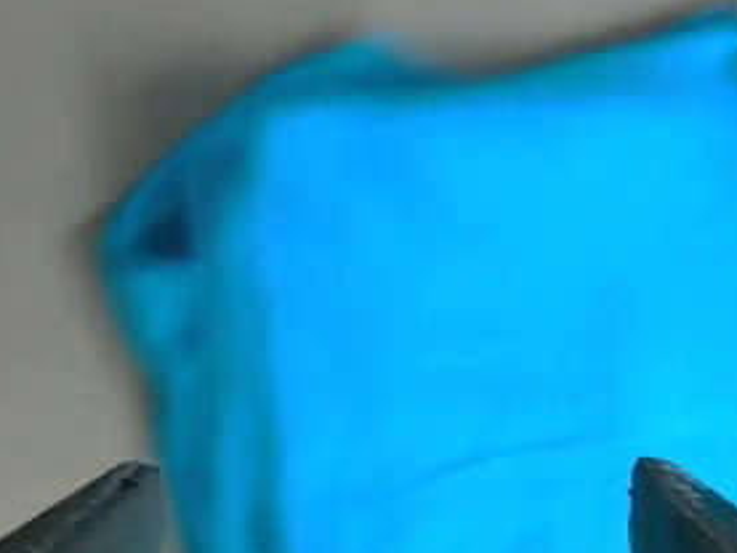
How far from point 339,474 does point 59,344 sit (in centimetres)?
6.5

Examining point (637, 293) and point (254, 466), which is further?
point (637, 293)

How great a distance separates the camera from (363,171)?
216 mm

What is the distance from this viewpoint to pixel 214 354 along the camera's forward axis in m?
0.20

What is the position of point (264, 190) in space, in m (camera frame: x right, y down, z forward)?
(-0.020, -0.016, 0.201)

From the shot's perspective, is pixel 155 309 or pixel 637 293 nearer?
pixel 155 309

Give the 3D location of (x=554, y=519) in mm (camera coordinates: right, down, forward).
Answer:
(50, 65, 273)

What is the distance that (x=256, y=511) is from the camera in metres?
0.21

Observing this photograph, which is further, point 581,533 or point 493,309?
point 581,533

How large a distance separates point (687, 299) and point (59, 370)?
182 millimetres

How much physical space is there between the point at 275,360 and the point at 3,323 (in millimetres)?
52

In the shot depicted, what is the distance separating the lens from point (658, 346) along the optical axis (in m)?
0.29

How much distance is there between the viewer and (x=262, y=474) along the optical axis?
213 millimetres

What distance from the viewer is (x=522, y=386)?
262mm

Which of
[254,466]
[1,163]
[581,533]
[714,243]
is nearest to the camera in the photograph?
[1,163]

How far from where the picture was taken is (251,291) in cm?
20.3

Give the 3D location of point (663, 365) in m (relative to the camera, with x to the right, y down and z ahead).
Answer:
(0.085, 0.026, 0.295)

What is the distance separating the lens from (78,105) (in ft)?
0.65

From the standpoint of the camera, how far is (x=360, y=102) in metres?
0.21

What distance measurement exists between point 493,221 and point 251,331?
6.8 cm

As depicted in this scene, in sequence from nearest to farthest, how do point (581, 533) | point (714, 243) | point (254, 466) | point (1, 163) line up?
point (1, 163), point (254, 466), point (581, 533), point (714, 243)
